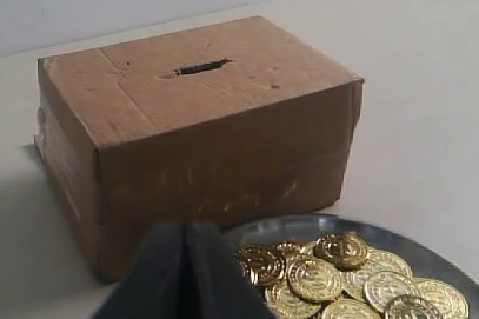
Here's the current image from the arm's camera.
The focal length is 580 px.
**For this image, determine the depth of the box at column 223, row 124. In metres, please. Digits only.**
0.351

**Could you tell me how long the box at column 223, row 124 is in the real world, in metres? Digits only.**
0.231

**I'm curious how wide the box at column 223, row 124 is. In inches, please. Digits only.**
6.1

